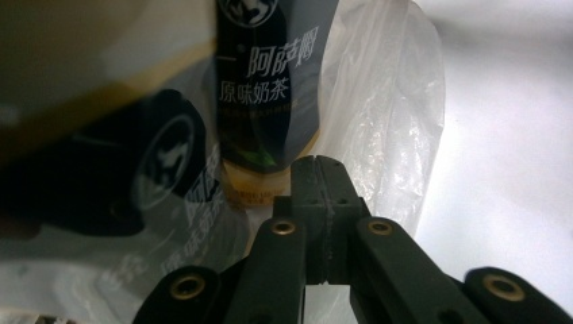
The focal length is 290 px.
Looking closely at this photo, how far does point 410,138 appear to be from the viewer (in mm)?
167

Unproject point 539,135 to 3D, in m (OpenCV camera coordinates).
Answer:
(0.149, -0.016, 0.172)

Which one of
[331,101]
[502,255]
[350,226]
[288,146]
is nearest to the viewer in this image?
[350,226]

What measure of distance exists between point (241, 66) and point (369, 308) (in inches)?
2.67

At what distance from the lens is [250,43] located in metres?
0.072

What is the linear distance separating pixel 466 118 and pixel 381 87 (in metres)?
0.054

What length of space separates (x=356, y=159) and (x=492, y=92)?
4.37 inches

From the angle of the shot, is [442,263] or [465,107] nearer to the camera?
[442,263]

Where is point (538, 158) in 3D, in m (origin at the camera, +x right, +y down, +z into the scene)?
(0.141, -0.002, 0.162)

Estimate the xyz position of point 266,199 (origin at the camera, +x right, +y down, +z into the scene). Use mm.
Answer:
(-8, 14, 112)

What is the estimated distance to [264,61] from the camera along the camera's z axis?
0.253 feet

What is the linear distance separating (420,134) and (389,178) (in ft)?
0.126

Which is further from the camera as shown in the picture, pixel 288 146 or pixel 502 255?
pixel 502 255

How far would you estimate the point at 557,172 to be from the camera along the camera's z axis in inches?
6.22

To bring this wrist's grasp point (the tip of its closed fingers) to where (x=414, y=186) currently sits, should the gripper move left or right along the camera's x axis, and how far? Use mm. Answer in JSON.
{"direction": "right", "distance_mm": 56}

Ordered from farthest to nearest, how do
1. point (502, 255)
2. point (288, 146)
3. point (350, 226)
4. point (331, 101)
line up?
point (331, 101) > point (502, 255) > point (288, 146) > point (350, 226)

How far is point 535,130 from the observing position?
174 millimetres

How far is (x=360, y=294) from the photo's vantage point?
73 millimetres

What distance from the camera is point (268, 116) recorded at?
95mm

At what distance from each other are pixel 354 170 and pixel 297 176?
6.8 cm

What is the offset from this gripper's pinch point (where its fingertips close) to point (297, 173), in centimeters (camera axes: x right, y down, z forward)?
(-0.6, -0.4, -1.8)

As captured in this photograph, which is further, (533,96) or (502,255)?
(533,96)

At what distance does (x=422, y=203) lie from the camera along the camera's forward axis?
145mm

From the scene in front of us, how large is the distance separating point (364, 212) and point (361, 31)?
0.178 meters

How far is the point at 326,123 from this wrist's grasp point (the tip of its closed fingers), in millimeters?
66

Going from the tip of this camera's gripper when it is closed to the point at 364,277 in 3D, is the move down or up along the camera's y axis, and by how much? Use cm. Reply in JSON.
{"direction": "down", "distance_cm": 2.0}

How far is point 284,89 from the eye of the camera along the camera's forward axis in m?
0.088
